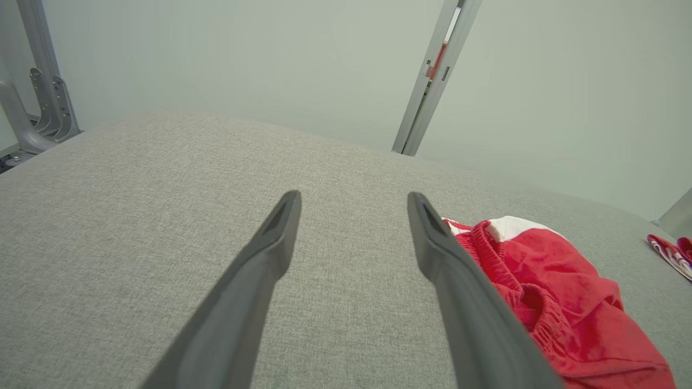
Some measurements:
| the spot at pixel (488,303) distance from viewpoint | 6.2 centimetres |
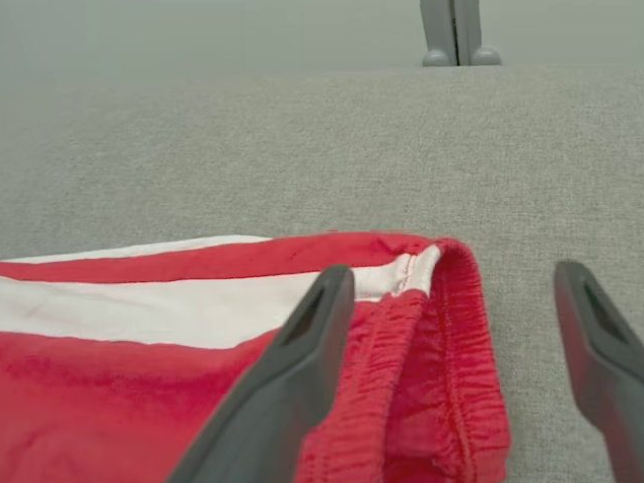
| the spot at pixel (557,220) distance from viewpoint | 23.0 centimetres |
